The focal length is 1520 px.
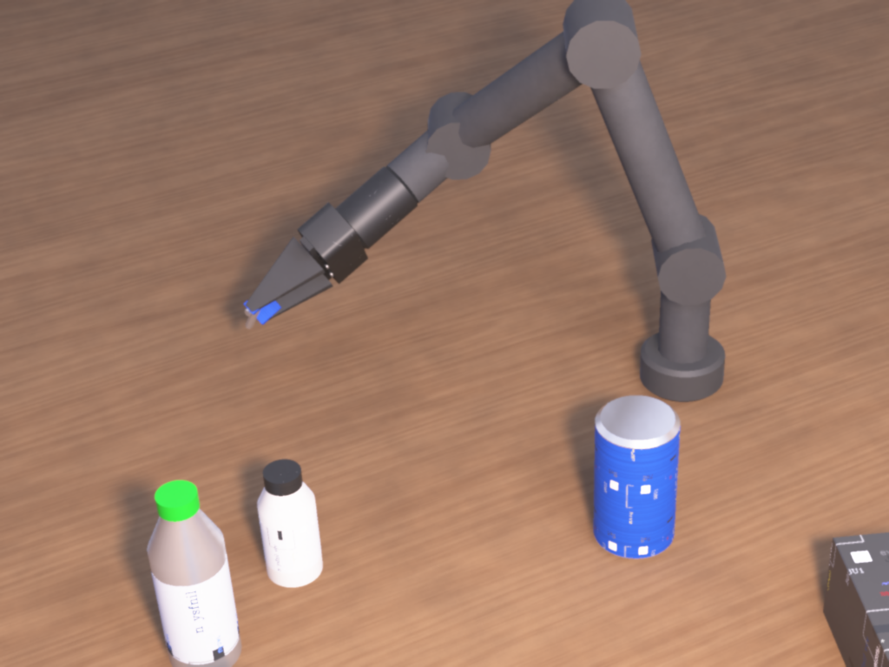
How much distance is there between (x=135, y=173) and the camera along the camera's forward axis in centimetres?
181.6

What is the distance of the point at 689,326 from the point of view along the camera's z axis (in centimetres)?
136.4

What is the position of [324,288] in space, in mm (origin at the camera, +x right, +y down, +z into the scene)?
(-113, -42, 1421)

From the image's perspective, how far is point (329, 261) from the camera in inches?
53.32

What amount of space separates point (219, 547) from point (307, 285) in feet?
1.258

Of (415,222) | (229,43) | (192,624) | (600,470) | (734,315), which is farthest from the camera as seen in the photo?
(229,43)

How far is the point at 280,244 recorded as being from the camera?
1.663m

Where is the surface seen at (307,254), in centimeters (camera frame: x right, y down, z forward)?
(-12.3, -7.1, 136.1)

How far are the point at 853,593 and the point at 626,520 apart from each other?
0.191 metres

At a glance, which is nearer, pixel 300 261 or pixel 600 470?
pixel 600 470

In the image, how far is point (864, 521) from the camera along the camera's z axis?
125.1cm

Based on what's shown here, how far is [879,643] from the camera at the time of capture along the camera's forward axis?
1037 mm

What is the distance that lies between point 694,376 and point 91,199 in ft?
2.537

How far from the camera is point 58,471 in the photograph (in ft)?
4.438

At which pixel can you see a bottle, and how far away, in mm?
(289, 525), 1181 mm

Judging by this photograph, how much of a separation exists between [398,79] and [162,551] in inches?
41.50

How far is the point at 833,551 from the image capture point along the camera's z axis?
44.38 inches

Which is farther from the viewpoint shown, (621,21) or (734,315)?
(734,315)
